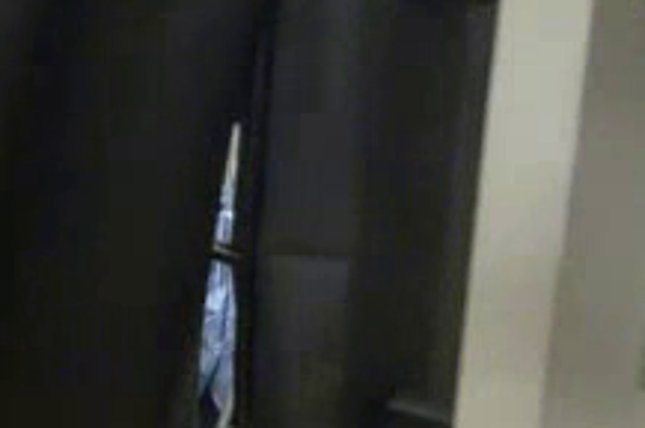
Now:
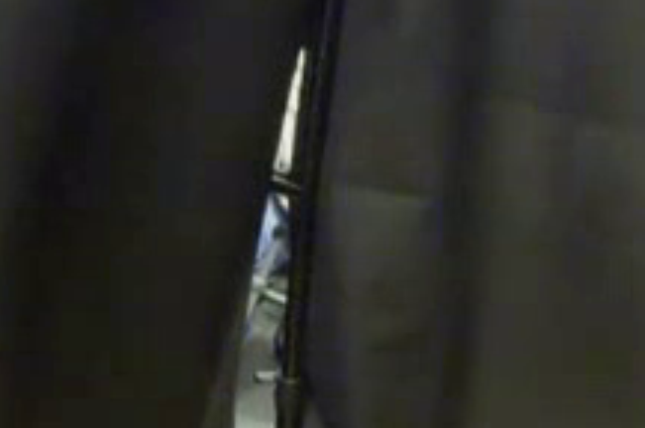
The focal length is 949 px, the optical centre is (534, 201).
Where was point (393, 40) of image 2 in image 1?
[317, 117]
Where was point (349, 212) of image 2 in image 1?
[284, 279]
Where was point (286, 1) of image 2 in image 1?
[214, 85]
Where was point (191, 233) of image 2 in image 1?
[136, 299]
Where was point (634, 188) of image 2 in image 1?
hidden
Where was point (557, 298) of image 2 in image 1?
hidden
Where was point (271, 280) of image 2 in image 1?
[218, 342]
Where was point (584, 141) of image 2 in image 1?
hidden
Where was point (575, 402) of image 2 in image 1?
out of view
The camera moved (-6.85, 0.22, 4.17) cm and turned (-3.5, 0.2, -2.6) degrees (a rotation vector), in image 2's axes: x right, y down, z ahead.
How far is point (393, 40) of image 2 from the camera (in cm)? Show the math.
Same point in image 1: (317, 117)
Lens distortion: too large to triangulate
Depth by eye ≈ 71.3 cm
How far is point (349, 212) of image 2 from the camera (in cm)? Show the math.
Same point in image 1: (284, 279)
Lens distortion: too large to triangulate
Depth by eye ≈ 73.3 cm
